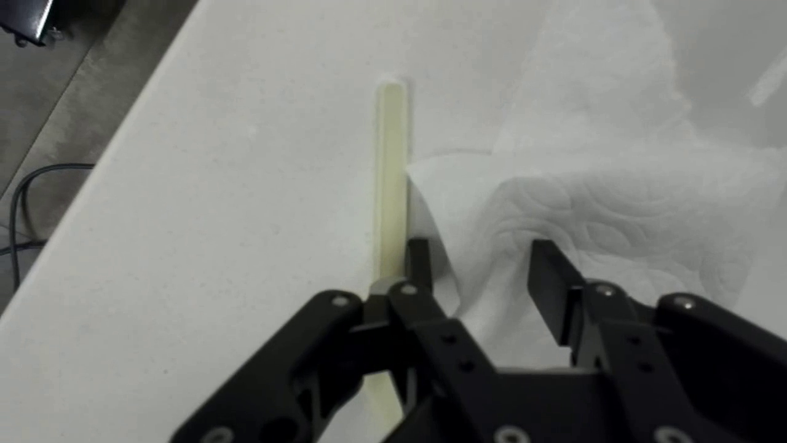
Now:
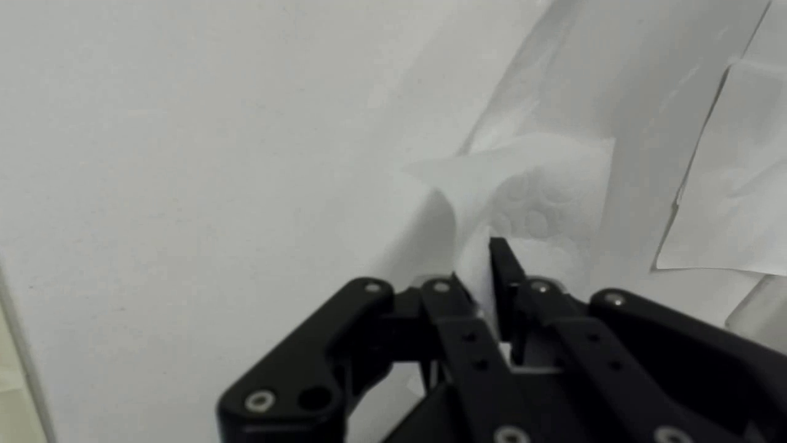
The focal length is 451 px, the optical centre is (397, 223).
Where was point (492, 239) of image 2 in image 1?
moved
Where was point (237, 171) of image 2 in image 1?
[620, 90]
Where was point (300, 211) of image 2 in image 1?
[662, 138]
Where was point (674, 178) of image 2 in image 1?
out of view
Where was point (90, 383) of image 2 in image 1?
hidden
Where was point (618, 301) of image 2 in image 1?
on the gripper
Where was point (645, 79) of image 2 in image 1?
out of view
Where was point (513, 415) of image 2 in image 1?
on the gripper
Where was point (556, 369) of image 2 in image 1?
on the gripper
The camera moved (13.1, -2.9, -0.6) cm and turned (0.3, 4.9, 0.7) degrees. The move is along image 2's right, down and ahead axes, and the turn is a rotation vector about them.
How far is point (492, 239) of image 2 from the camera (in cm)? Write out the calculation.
In image 1: it moved, so can't triangulate
Depth ≈ 16.5 cm
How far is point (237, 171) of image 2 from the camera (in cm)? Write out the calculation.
In image 1: (620, 90)
Lens distortion: small
With the camera's turn undone = (620, 90) rotated by (-0.3, -4.9, -0.7) degrees = (572, 95)
Parallax in x = 572 − 237 = 335 px
Pixels from centre = 572 − 397 = 175 px
Depth = (focal length × move right − pixels from centre × move ahead) ÷ parallax = (451 × 13.1 − 175 × (-0.6)) ÷ 335 = (5908.1 − (-105)) ÷ 335 = 6013.1 ÷ 335 = 17.9 cm
